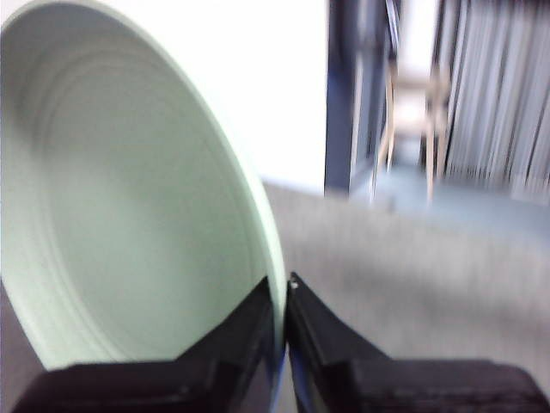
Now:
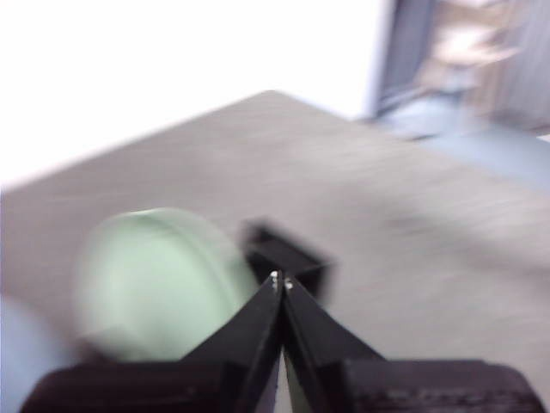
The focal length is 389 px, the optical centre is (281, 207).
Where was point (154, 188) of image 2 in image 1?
hidden
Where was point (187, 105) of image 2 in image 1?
hidden
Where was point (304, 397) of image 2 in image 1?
on the gripper
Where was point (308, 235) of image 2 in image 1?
hidden
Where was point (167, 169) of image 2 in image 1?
hidden
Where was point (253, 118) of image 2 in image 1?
hidden
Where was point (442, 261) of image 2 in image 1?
[398, 312]
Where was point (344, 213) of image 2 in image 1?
hidden
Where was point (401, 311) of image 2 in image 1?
hidden
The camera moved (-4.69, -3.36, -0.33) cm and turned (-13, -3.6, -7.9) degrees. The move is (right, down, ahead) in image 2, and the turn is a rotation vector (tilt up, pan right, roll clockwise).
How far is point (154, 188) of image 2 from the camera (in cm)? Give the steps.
In image 1: hidden, so can't triangulate
Depth ≈ 66.5 cm
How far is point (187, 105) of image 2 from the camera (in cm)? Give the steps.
In image 1: hidden, so can't triangulate
Depth ≈ 85.1 cm
